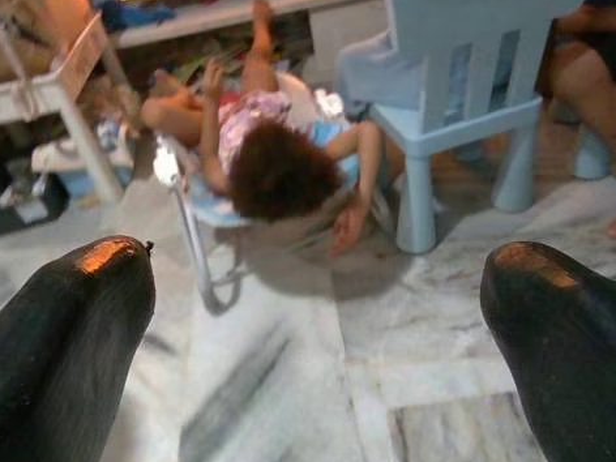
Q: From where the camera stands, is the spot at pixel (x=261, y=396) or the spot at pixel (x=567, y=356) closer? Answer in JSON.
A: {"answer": "spot at pixel (x=567, y=356)"}
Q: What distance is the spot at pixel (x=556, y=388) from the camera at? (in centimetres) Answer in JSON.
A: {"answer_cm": 8.1}
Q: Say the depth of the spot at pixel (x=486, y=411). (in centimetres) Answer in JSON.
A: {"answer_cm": 88.2}
